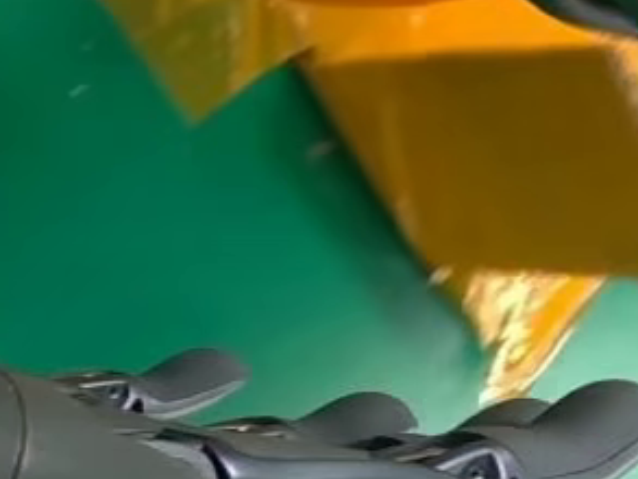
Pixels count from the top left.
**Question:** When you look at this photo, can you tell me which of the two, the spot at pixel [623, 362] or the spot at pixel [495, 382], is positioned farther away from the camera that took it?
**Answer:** The spot at pixel [623, 362].

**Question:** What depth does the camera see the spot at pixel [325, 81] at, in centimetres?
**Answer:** 37.7 centimetres.

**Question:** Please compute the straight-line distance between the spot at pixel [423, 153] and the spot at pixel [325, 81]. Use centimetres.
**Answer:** 4.9 centimetres.

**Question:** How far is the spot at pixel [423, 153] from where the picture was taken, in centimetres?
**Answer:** 37.5 centimetres.

